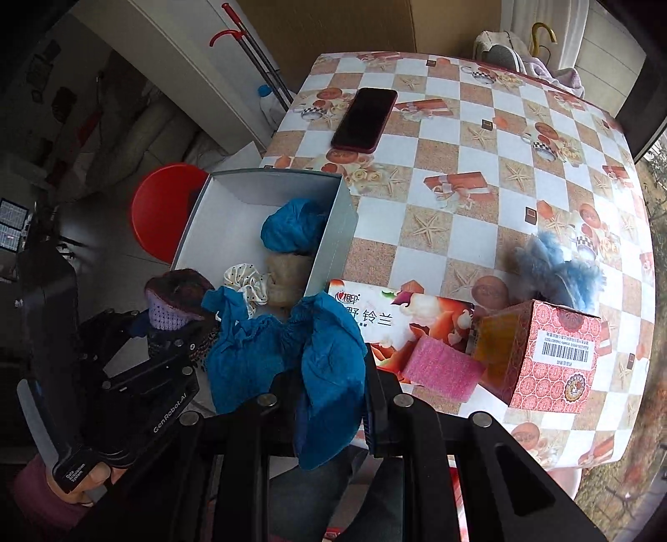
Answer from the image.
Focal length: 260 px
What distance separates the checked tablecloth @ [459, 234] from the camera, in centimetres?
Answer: About 30.4 cm from the camera.
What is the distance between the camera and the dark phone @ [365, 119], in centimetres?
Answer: 36.3 cm.
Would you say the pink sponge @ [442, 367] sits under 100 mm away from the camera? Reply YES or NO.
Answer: NO
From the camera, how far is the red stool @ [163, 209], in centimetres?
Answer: Maybe 63.2 cm.
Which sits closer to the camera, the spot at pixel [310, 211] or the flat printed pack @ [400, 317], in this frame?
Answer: Going with the flat printed pack @ [400, 317].
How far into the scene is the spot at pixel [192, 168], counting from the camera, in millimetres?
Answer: Close to 643 mm.
